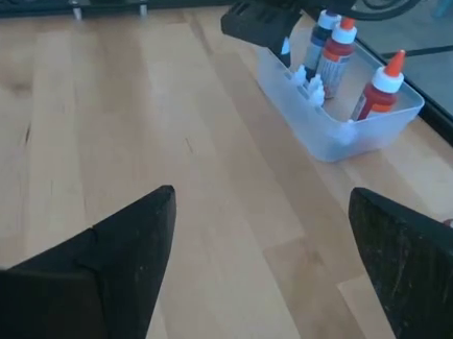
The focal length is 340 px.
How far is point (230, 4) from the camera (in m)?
0.647
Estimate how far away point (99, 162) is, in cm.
34.4
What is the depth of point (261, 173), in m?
0.358
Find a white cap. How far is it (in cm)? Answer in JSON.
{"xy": [328, 25], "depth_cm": 43.1}
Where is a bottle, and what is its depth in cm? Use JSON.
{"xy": [376, 100], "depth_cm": 35.8}
